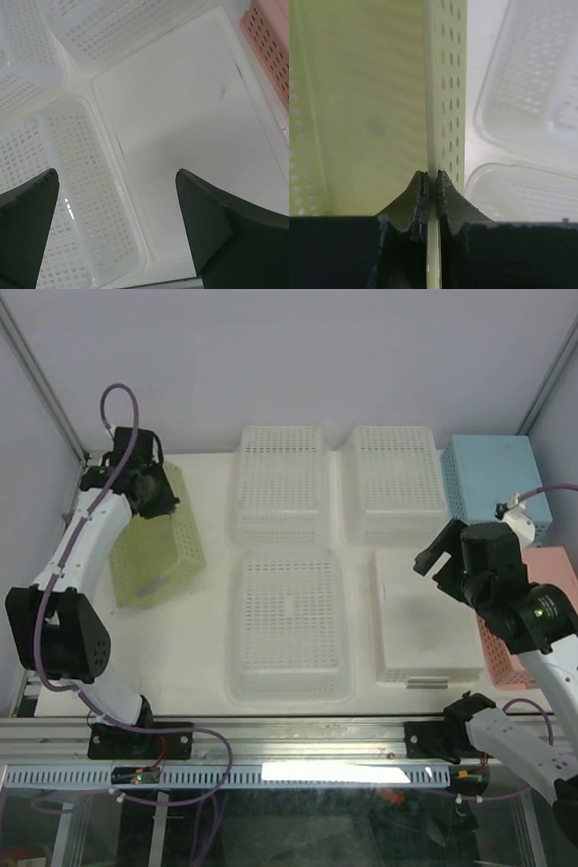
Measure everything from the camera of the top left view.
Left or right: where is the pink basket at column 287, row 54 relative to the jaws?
Right, that's it.
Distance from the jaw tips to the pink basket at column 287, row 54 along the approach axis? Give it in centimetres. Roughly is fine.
Around 15 cm to go.
